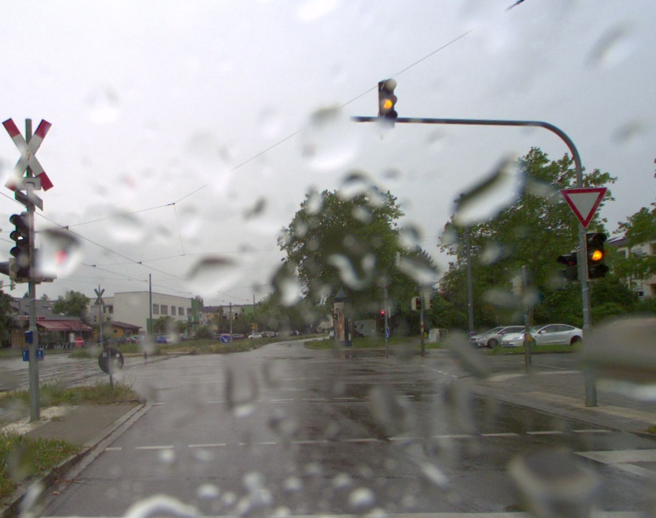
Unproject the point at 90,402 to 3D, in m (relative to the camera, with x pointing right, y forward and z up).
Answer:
(-4.87, 9.63, -2.87)

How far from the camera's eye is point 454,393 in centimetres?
1252

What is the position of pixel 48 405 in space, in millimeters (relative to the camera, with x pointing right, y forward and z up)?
(-5621, 9230, -2878)

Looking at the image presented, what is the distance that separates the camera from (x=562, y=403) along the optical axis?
35.2 feet

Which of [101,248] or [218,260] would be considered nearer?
[101,248]

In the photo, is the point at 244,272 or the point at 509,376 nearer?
the point at 509,376

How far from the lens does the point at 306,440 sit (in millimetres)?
7098

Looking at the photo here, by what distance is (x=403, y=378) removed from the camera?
53.0 ft

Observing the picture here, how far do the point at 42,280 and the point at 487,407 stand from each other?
27.7ft

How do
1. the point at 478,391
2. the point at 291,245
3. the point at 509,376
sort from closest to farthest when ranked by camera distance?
the point at 478,391, the point at 509,376, the point at 291,245

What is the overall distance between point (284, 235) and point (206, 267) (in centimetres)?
2113

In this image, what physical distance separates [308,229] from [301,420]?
42.7 metres

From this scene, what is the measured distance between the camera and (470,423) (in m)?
8.62

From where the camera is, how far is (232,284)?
35806mm

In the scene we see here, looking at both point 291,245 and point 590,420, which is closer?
point 590,420

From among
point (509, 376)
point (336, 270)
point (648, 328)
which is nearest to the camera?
point (509, 376)

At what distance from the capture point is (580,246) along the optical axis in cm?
4394

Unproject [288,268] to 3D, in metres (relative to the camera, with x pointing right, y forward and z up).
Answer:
(-4.42, 54.78, -0.92)

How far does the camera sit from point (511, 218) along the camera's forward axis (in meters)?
43.3

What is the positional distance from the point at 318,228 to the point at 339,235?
3.09 meters

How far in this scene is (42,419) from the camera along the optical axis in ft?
25.3

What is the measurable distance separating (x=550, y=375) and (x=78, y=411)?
42.2 ft

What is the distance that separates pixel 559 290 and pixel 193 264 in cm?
3994
